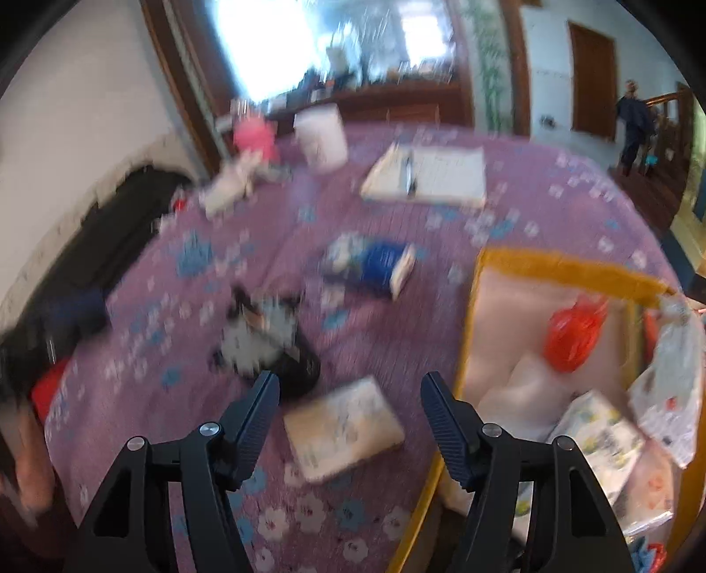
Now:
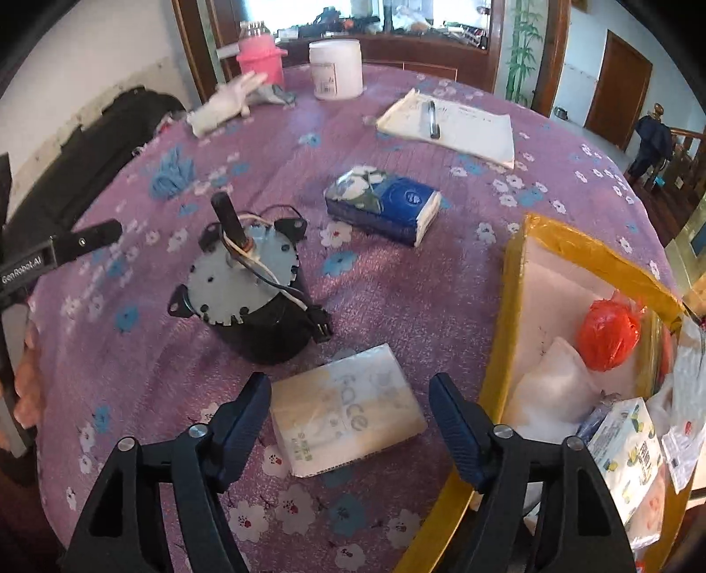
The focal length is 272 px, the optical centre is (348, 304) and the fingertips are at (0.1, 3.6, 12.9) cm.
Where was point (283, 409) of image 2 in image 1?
[296, 431]
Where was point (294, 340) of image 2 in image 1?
[301, 381]
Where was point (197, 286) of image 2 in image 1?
[228, 349]
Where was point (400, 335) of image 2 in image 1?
[385, 371]
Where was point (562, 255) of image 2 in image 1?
[523, 276]
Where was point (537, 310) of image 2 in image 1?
[504, 331]
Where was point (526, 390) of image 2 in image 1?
[489, 404]
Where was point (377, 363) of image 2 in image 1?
[364, 391]
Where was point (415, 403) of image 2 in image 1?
[394, 419]
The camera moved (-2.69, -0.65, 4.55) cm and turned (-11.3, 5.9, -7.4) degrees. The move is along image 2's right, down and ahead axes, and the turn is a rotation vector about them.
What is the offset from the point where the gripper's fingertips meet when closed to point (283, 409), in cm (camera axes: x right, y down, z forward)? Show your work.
Same point in image 1: (296, 431)
Lens distortion: too large to triangulate
Depth by eye ≈ 11.8 cm
Right of the camera ≈ -3.1 cm
Down from the camera ≈ 4.9 cm
Offset = (right, down, depth) − fingertips = (-3.1, 4.9, 11.8) − (0.1, 3.6, 12.9) = (-3.2, 1.3, -1.1) cm
Between the fingers? maybe
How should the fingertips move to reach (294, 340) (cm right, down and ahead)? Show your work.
Same point in image 1: (301, 381)
Lens distortion: small
Without the rotation = (301, 381) rotated by (11.3, -5.9, 7.4) degrees = (267, 318)
Disparity in x = 267 − 294 = -27 px
Pixels from centre = 267 − 348 = -81 px
Depth = (focal length × move right − pixels from centre × move ahead) ÷ disparity = (272 × (-2.69) − (-81) × 4.55) ÷ (-27) = (-731.68 − (-368.55)) ÷ (-27) = -363.13 ÷ (-27) = 13.4 cm
Right of the camera = (x − centre x) × depth ÷ focal length = (294 − 348) × 13.4 ÷ 272 = -2.7 cm
Down from the camera = (y − centre y) × depth ÷ focal length = (340 − 304) × 13.4 ÷ 272 = 1.8 cm
Offset = (right, down, depth) − fingertips = (-2.7, 1.8, 13.4) − (0.1, 3.6, 12.9) = (-2.8, -1.8, 0.5) cm
Between the fingers? maybe
